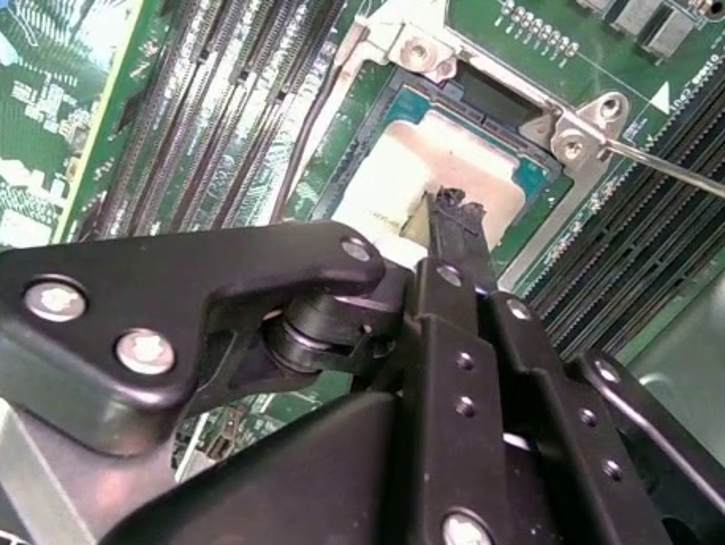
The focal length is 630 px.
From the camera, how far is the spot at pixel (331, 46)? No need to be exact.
15 cm.
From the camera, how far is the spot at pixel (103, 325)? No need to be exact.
7 cm.
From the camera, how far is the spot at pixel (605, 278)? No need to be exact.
18 cm.
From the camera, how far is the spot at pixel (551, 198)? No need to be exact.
17 cm.
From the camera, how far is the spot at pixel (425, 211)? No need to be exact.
16 cm.
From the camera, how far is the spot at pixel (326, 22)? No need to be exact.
15 cm.
